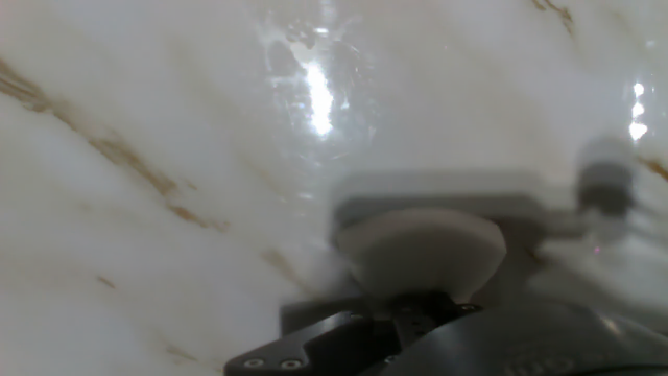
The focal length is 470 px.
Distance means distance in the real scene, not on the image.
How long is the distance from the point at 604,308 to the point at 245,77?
0.196 metres

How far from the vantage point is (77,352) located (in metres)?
0.217

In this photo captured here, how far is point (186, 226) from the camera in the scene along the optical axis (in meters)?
0.213

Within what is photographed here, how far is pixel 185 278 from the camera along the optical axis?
0.706ft

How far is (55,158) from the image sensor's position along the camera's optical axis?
209 mm

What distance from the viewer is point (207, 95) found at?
209mm

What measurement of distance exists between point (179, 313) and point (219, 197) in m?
0.057

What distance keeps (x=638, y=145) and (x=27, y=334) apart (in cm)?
29.1

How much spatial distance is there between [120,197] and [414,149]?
5.26 inches

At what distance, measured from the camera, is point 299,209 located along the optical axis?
214 mm

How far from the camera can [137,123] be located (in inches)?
8.22

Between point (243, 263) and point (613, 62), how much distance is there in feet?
0.620

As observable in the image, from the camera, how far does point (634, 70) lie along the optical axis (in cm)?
21.2

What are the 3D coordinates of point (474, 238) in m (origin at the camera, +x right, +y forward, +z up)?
(0.058, 0.204, -0.021)

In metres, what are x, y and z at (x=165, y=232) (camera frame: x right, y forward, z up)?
(-0.079, 0.213, -0.019)

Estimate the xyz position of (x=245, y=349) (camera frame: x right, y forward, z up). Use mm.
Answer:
(-44, 219, -74)

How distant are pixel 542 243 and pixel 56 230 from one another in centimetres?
22.0

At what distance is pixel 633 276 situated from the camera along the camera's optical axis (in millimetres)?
220
